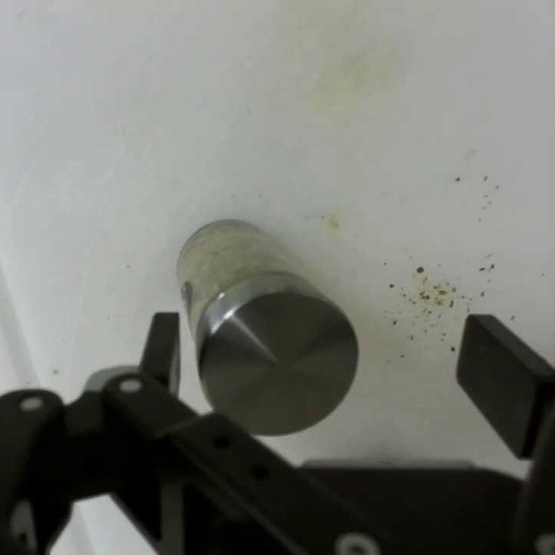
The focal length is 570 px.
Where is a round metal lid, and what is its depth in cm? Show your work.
Position in the image: (278, 357)
Edge pixels: (207, 398), (351, 327)
Apparent span = √((351 − 207)² + (398 − 327)²) = 161 px
Actual span ≈ 4.5 cm
Distance = focal length × actual span ÷ apparent span = 570 × 4.5 ÷ 161 = 15.9 cm
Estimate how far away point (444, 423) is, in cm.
28.3
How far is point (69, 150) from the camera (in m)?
0.22
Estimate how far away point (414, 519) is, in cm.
8.4
